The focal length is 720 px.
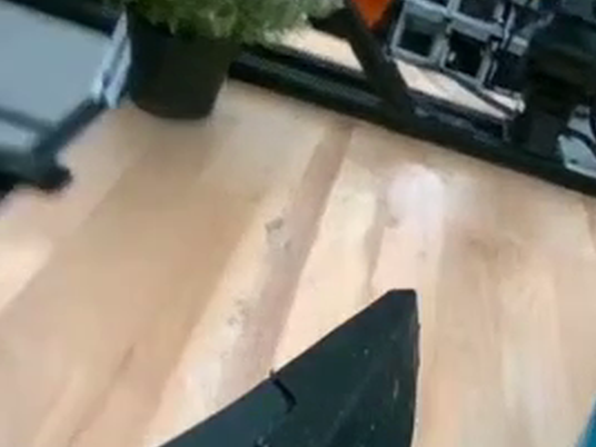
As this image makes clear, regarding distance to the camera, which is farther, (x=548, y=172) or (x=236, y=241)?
(x=548, y=172)

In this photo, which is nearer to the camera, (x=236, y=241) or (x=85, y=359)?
(x=85, y=359)

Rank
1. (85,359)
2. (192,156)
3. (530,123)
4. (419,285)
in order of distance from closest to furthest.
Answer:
(85,359), (419,285), (192,156), (530,123)

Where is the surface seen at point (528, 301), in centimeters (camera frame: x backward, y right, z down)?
(-51.8, 17.2, 5.9)

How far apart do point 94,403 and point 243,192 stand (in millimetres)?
213

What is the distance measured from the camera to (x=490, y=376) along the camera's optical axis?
1.468 feet

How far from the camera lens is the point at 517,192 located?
650mm

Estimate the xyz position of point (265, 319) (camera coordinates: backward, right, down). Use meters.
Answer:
(-0.450, -0.016, 0.057)

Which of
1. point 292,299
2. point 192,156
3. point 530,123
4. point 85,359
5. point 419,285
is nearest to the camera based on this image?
point 85,359

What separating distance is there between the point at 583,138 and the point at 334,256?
32.4cm

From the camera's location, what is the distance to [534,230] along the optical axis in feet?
1.972

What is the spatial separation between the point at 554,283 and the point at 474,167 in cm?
16.4

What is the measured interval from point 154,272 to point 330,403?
40.3cm

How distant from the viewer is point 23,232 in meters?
0.470

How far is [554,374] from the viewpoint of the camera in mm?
458

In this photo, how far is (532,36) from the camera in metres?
0.623

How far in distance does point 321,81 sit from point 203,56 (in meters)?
0.158

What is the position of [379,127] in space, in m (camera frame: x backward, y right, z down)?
(-0.687, 0.079, -0.092)

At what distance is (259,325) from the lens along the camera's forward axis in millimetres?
445

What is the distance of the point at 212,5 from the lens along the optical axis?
50.2 centimetres

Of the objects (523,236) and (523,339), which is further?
(523,236)

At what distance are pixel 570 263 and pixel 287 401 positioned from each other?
0.550 meters

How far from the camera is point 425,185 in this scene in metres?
0.620
